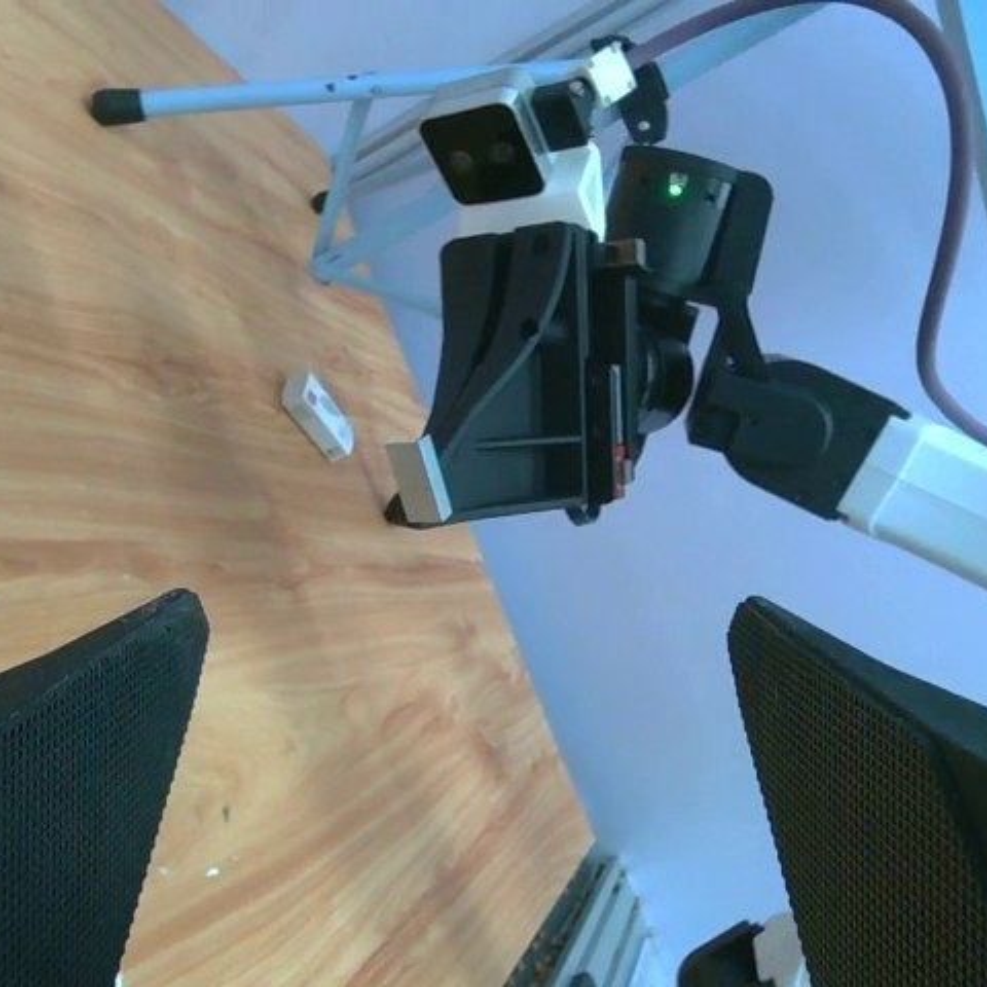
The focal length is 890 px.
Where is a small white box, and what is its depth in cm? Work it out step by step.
Position in the image: (309, 401)
Opposite edges: (288, 377), (348, 453)
Apparent size = √((348 - 288)² + (453 - 377)²) = 97 px
Actual size ≈ 6.2 cm
Depth = focal length × actual size / apparent size = 890 × 6.2 / 97 = 56.9 cm
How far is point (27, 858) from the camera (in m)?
0.09
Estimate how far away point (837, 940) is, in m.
0.11
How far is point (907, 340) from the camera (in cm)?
73.8
